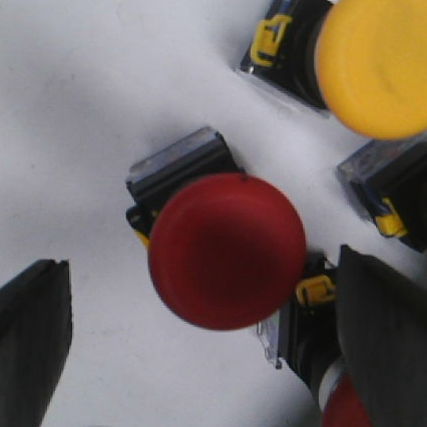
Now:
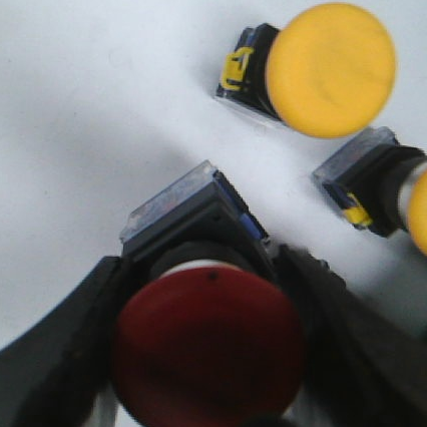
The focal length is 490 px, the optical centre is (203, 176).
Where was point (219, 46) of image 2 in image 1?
[246, 10]
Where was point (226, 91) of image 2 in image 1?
[253, 66]
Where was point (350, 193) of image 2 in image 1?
[385, 199]
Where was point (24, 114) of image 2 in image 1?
[12, 72]
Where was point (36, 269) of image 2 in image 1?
[17, 250]
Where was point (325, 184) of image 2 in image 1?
[353, 183]
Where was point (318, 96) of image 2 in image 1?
[377, 86]
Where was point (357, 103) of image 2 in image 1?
[423, 99]
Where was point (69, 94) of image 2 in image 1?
[67, 53]
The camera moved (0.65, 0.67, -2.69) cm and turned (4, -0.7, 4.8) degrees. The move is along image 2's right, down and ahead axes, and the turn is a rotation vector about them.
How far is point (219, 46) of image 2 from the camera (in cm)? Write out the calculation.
Match in image 1: (246, 10)
Lens distortion: small
With the camera's turn undone = (246, 10) rotated by (-4, 0.7, -4.8) degrees = (239, 44)
Parallax in x = 239 - 219 = 20 px
Pixels from centre = 239 - 203 = 36 px
Depth = (focal length * move right - pixels from centre * move ahead) / parallax = (490 * 0.65 - 36 * (-2.69)) / 20 = (318.5 - (-96.84)) / 20 = 415.34 / 20 = 20.8 cm
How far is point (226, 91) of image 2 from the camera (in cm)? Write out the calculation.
Match in image 1: (253, 66)
Lens distortion: small
With the camera's turn undone = (253, 66) rotated by (-4, 0.7, -4.8) degrees = (250, 97)
Parallax in x = 250 - 226 = 24 px
Pixels from centre = 250 - 203 = 47 px
Depth = (focal length * move right - pixels from centre * move ahead) / parallax = (490 * 0.65 - 47 * (-2.69)) / 24 = (318.5 - (-126.43)) / 24 = 444.93 / 24 = 18.5 cm
